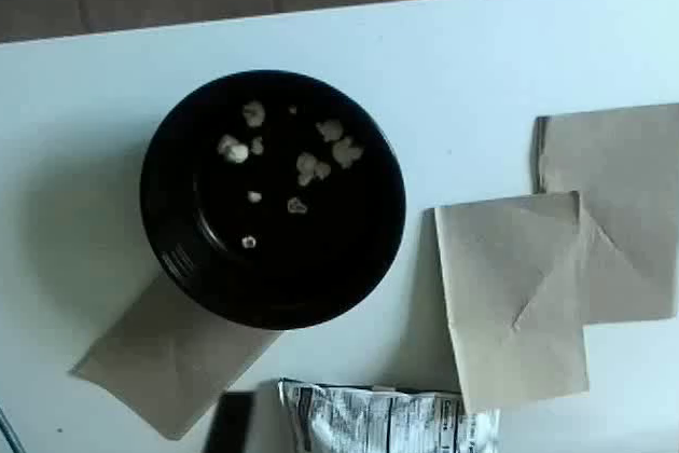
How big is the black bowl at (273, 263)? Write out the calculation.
Real size ≈ 17.7 cm
Opposite edges: (212, 80), (331, 319)
Size in pixels = √((331 - 212)² + (319 - 80)²) = 267 px
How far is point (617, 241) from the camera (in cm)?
56.8
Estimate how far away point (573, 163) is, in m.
0.55
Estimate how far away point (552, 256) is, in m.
0.57
